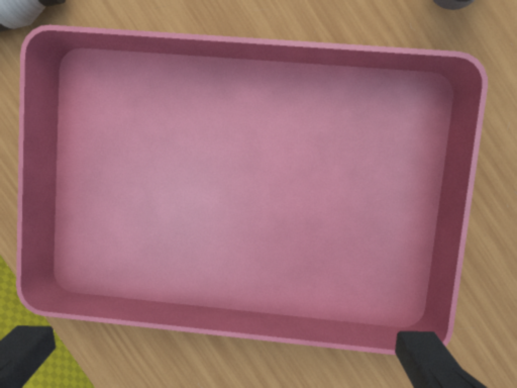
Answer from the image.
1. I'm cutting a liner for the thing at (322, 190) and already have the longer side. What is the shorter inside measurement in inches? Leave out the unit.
8.6
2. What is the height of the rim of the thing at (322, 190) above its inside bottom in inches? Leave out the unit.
1.6
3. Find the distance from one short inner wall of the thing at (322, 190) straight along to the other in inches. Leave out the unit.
13.2
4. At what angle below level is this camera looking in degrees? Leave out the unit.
84
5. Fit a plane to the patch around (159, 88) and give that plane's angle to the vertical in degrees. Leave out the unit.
90
